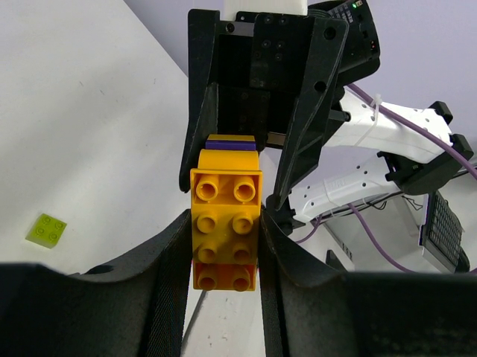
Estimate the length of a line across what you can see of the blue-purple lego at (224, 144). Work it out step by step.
True size ≈ 2.7 cm
Endpoints: (205, 144), (255, 146)
Size in pixels = √((255 - 205)² + (146 - 144)²) = 50 px
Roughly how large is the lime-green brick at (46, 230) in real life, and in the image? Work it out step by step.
True size ≈ 3.6 cm
Endpoints: (39, 244), (53, 217)
Size in pixels = √((53 - 39)² + (244 - 217)²) = 30 px
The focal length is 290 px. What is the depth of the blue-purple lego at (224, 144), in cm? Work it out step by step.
Distance = focal length · true size / size in pixels = 290 · 2.7 / 50 = 15.7 cm
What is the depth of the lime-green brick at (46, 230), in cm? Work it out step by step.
Distance = focal length · true size / size in pixels = 290 · 3.6 / 30 = 34.8 cm
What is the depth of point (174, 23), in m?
0.714
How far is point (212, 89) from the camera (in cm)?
19.2
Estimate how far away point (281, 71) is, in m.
0.204
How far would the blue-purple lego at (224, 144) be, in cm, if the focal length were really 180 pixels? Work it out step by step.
Distance = focal length · true size / size in pixels = 180 · 2.7 / 50 = 9.7 cm
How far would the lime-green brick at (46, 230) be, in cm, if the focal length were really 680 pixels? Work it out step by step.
Distance = focal length · true size / size in pixels = 680 · 3.6 / 30 = 81.6 cm
